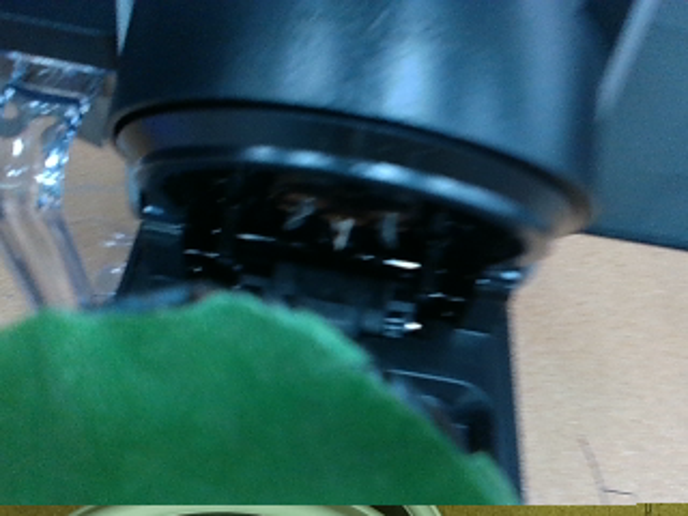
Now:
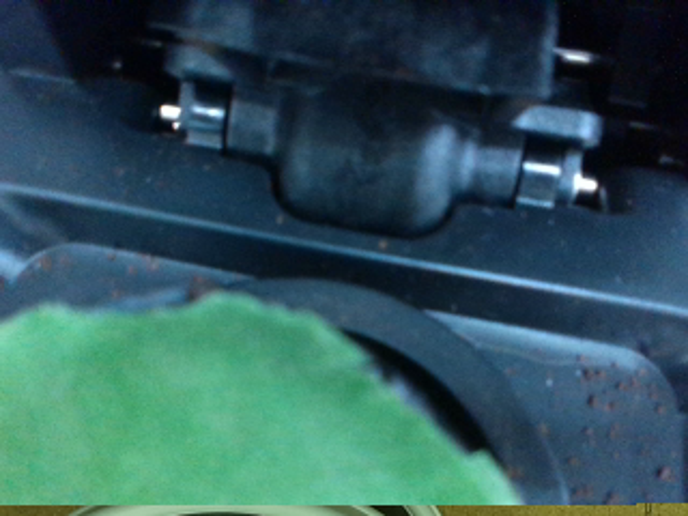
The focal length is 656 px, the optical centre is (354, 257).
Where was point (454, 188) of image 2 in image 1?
[360, 329]
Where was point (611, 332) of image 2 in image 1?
[426, 389]
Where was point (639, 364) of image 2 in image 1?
[438, 402]
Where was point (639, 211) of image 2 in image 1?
[435, 337]
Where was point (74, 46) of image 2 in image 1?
[190, 266]
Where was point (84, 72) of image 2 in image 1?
[191, 275]
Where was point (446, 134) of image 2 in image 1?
[356, 308]
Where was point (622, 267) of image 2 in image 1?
[428, 361]
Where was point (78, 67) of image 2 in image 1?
[190, 274]
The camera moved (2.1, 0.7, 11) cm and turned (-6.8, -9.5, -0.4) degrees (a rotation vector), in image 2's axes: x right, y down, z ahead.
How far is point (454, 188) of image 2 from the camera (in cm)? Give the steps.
In image 1: (360, 329)
Lens distortion: small
With the camera's turn undone = (360, 329) rotated by (6.8, 9.5, 0.4) degrees = (469, 252)
Disparity in y = 252 - 188 = 64 px
Pixels from centre = 252 - 257 = -5 px
Depth = (focal length · move down - pixels from centre · move ahead) / disparity = (656 · 0.7 - (-5) · 11) / 64 = (459.2 - (-55)) / 64 = 514.2 / 64 = 8.0 cm
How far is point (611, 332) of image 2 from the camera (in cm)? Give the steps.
In image 1: (426, 389)
Lens distortion: small
With the camera's turn undone = (426, 389) rotated by (6.8, 9.5, 0.4) degrees = (536, 313)
Disparity in x = 536 - 611 = -75 px
Pixels from centre = 536 - 354 = 182 px
Depth = (focal length · move right - pixels from centre · move ahead) / disparity = (656 · 2.1 - 182 · 11) / (-75) = (1377.6 - 2002) / (-75) = -624.4 / (-75) = 8.3 cm
